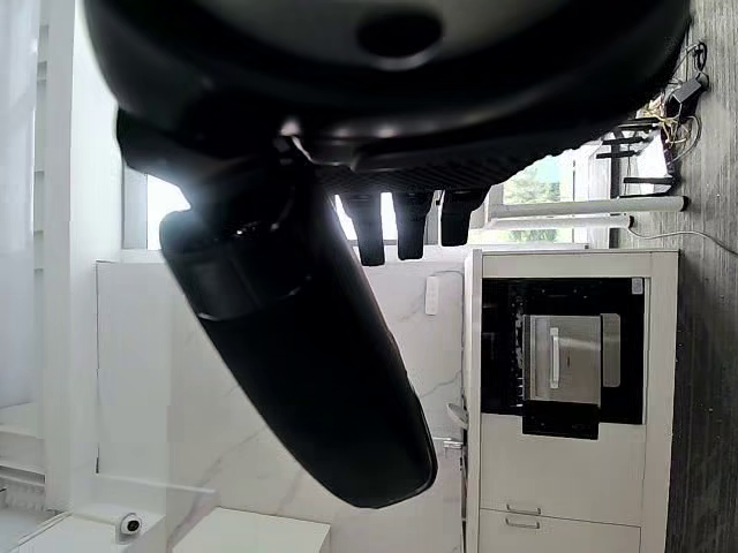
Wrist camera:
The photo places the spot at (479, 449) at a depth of 143.1 centimeters.
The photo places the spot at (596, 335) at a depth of 111.0 centimeters.
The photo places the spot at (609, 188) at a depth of 175.3 centimeters.
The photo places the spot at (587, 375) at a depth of 111.2 centimeters.
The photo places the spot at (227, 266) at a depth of 6.4 centimeters.
